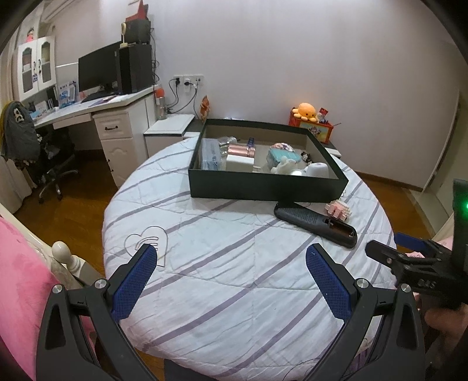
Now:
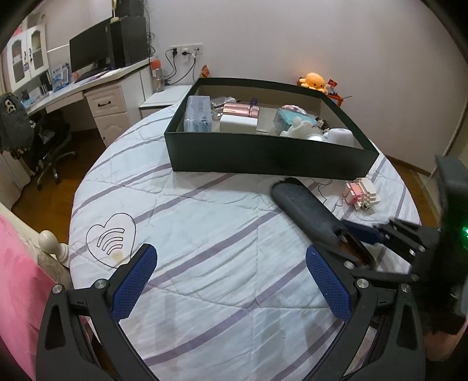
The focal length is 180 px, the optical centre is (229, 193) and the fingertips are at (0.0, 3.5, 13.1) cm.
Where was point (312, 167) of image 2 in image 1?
[295, 194]
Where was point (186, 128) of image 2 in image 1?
[202, 166]
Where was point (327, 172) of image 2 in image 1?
[307, 197]
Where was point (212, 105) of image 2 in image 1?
[219, 146]
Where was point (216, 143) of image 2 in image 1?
[224, 178]
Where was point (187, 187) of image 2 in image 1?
[204, 209]
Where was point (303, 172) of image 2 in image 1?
[289, 198]
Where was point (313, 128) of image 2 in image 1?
[296, 164]
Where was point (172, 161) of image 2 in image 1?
[191, 190]
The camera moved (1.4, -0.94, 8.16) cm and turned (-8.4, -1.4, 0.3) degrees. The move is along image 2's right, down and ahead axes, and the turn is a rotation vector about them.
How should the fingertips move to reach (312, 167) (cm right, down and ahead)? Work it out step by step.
In image 1: (295, 194)
Lens distortion: too large to triangulate
Estimated depth ~ 20.6 cm
Right of the camera ~ 10.3 cm
Down from the camera ~ -3.2 cm
Offset = (right, down, depth) - fingertips = (10.3, -3.2, 20.6) - (0.0, 3.5, 13.1) = (10.3, -6.7, 7.5) cm
Would the fingertips close on that exact spot? no
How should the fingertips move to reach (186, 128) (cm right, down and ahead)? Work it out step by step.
In image 1: (202, 166)
Lens distortion: too large to triangulate
Estimated depth ~ 18.7 cm
Right of the camera ~ -4.8 cm
Down from the camera ~ -7.2 cm
Offset = (right, down, depth) - fingertips = (-4.8, -7.2, 18.7) - (0.0, 3.5, 13.1) = (-4.8, -10.7, 5.6) cm
Would the fingertips close on that exact spot? no
